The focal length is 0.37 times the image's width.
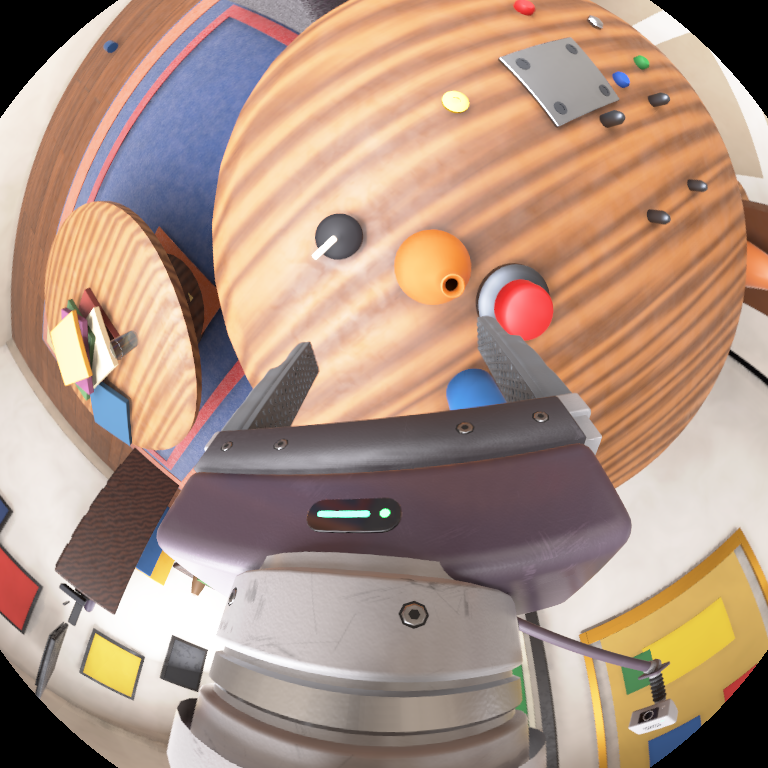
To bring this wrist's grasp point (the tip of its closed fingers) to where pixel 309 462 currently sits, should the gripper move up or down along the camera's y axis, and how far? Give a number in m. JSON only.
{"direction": "down", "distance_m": 0.046}

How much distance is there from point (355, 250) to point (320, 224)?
2.05 inches

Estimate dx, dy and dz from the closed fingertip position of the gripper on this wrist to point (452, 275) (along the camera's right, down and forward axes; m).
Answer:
(0.047, -0.059, 0.022)

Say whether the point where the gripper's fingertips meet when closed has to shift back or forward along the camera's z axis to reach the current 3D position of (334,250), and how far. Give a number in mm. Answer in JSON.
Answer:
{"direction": "forward", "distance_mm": 109}

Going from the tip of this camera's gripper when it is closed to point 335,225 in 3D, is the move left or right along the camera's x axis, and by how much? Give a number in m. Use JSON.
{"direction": "left", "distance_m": 0.061}

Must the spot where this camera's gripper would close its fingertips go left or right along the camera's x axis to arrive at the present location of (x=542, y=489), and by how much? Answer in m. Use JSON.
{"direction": "right", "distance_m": 0.024}

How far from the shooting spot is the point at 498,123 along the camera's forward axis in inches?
8.35

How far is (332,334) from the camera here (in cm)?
36.5

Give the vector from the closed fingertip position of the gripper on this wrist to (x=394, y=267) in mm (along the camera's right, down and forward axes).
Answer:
(5, -110, 125)

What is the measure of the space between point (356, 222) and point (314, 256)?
0.202ft

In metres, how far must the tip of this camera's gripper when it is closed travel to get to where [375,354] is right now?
0.196

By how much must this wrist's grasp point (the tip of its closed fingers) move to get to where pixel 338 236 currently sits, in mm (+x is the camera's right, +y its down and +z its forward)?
(-58, -139, 99)

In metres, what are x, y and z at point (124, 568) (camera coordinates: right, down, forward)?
(-1.820, 1.294, 1.051)

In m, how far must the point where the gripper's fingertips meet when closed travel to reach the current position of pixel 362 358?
0.202

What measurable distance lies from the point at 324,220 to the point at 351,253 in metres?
0.051

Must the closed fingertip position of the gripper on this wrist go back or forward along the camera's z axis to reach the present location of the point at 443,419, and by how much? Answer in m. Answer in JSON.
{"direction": "back", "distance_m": 0.111}

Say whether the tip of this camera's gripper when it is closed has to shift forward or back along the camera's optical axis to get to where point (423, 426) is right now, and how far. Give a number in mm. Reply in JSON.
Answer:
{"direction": "back", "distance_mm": 112}

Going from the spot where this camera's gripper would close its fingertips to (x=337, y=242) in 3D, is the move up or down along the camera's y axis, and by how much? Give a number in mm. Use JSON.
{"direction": "up", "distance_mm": 134}

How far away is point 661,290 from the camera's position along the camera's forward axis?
0.293 m

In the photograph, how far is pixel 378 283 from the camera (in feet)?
1.079
